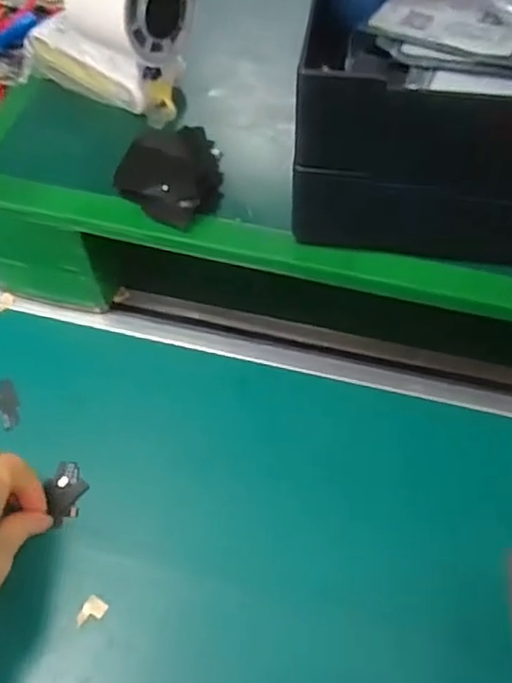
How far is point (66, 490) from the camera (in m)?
0.412
